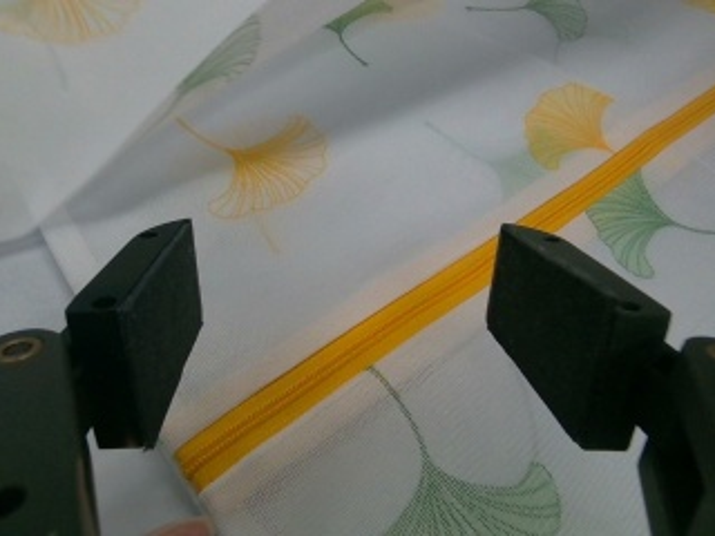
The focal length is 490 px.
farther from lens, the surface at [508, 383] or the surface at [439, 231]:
surface at [439, 231]
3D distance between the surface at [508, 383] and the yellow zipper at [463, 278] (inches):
1.4
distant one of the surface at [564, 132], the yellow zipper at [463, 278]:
surface at [564, 132]
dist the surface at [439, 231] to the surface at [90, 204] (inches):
4.8
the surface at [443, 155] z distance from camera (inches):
7.6
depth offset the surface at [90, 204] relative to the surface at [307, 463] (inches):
1.4
